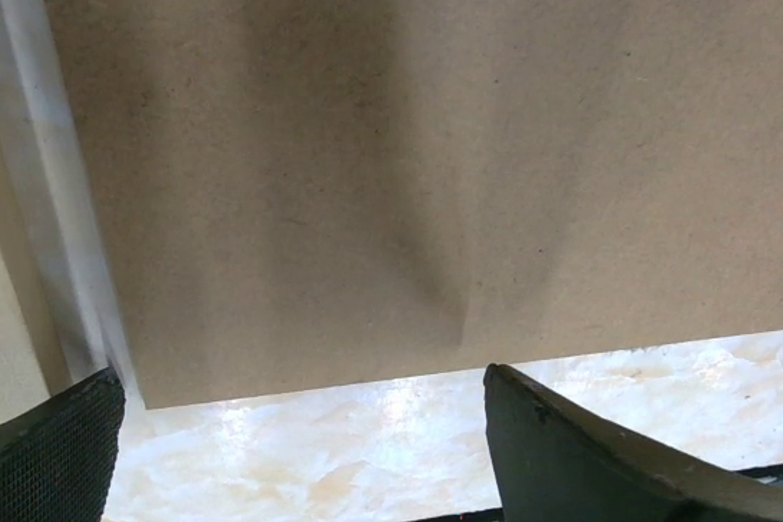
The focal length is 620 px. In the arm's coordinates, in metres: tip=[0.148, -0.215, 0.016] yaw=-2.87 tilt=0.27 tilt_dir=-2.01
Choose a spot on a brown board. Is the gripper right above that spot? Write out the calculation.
Brown board: pixel (451, 164)
Spot straight below the gripper: (297, 360)
Error right in the image ≈ 0.032 m
Error up in the image ≈ 0.051 m
Image right, in the arm's axes = (cos(yaw), sin(yaw)) = (cos(-2.87), sin(-2.87)) = (-0.963, -0.268)
Image up, in the arm's axes = (-sin(yaw), cos(yaw)) = (0.268, -0.963)
Move = error right × image right + error up × image up = 0.032 × (-0.963, -0.268) + 0.051 × (0.268, -0.963) = (-0.017, -0.058) m
Target = tip + move = (0.148, -0.215) + (-0.017, -0.058) = (0.131, -0.273) m
Distance to move = √((-0.017)² + (-0.058)²) = 0.060 m
Lined up (within 0.02 m)? 0.060 ≥ 0.02, so no
